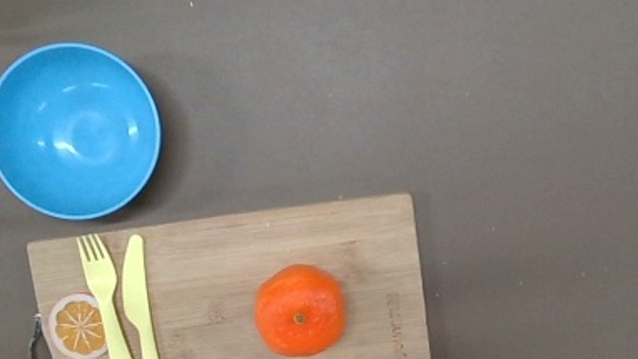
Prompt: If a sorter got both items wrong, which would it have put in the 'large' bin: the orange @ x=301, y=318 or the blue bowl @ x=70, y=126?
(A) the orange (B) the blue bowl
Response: (A)

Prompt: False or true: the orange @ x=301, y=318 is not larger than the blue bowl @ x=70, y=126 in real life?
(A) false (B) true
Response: (B)

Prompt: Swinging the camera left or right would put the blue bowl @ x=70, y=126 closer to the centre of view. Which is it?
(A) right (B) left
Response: (B)

